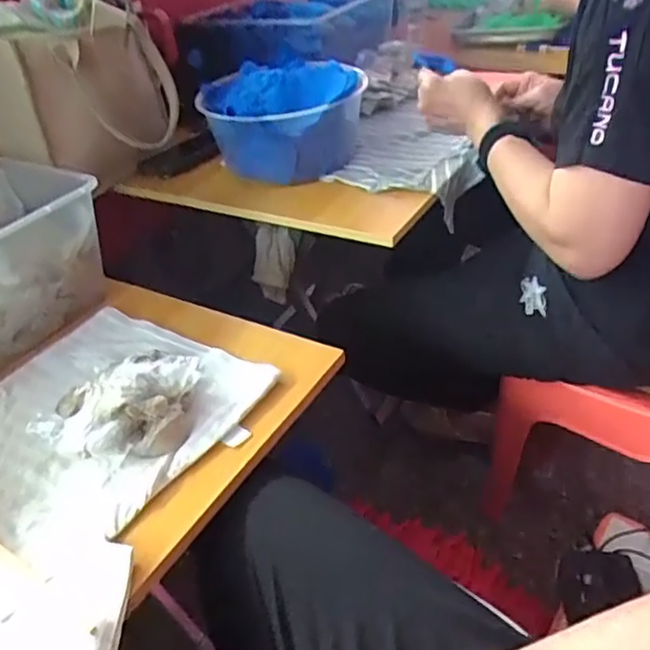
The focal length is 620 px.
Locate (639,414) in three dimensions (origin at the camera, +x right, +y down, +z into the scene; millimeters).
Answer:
(372, 106, 740)

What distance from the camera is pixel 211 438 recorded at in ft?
1.76

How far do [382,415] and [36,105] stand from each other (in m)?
0.72

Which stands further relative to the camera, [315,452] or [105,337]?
[315,452]

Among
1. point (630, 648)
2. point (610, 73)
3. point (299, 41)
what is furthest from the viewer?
point (299, 41)

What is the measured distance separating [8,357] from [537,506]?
84.1cm

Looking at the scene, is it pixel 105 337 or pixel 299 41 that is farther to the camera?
pixel 299 41

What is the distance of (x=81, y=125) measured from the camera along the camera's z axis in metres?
0.83

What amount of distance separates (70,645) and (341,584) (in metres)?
0.18

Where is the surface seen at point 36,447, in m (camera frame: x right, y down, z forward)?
(-0.256, 0.109, 0.555)

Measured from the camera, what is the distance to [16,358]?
65.4 centimetres

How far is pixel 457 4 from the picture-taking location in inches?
68.92

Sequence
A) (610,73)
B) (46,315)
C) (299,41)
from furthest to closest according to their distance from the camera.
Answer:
(299,41) > (46,315) > (610,73)

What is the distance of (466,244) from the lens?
2.964 ft

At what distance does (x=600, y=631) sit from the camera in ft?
1.09

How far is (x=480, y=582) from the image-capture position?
857 millimetres

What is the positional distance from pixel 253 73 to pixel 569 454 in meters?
0.78

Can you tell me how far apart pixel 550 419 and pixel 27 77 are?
2.599ft

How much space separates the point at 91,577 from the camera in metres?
0.44

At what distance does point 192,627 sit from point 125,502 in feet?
1.32

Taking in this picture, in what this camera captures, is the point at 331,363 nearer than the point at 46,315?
Yes

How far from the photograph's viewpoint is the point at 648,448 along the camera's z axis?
748 mm

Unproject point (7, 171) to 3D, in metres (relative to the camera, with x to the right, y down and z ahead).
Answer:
(-0.383, -0.185, 0.754)
